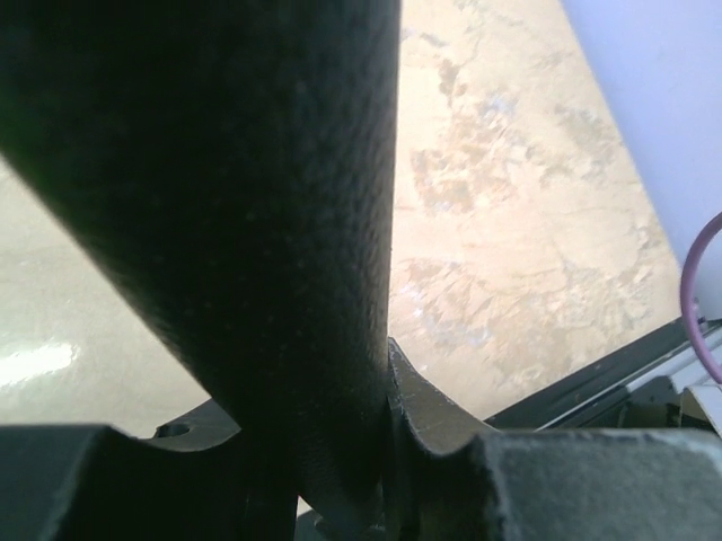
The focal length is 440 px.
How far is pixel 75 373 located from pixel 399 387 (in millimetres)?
314

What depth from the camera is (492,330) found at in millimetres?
472

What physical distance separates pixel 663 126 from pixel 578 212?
23.5 centimetres

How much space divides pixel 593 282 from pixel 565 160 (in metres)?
0.17

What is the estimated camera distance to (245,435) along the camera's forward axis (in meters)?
0.07

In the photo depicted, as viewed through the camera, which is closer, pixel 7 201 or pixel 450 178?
pixel 7 201

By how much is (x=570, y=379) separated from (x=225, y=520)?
51.1 cm

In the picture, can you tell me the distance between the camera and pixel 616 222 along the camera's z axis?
0.60 metres

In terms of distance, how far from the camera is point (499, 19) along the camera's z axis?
2.025ft

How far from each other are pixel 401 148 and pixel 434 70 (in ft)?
0.43

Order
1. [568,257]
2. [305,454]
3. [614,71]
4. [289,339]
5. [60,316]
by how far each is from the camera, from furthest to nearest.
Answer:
1. [614,71]
2. [568,257]
3. [60,316]
4. [305,454]
5. [289,339]

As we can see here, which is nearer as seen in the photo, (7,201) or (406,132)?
(7,201)

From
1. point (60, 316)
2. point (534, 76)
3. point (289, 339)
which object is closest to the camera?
point (289, 339)

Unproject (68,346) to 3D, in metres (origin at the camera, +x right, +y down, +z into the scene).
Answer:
(-0.219, 0.053, 0.318)

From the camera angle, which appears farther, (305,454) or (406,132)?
(406,132)

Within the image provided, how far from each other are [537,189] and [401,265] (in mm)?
233

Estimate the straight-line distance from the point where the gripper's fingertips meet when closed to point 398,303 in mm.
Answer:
289

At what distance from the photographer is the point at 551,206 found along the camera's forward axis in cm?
55.9

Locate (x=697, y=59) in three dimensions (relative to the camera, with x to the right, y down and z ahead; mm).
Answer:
(456, -298, 602)

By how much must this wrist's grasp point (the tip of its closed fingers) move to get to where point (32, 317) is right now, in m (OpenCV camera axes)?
(-0.235, 0.007, 0.166)

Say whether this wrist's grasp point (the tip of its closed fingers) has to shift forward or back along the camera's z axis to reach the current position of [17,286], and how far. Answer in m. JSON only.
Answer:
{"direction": "forward", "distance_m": 0.167}

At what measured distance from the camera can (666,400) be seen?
0.54 m

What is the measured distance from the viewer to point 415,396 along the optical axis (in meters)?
0.09

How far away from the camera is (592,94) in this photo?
66.0cm

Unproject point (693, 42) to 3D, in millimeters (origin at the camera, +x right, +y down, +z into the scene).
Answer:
(450, -321, 603)

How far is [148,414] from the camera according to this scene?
1.074 ft

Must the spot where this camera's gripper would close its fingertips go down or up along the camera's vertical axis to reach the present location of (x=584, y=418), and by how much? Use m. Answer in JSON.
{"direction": "down", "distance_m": 0.138}
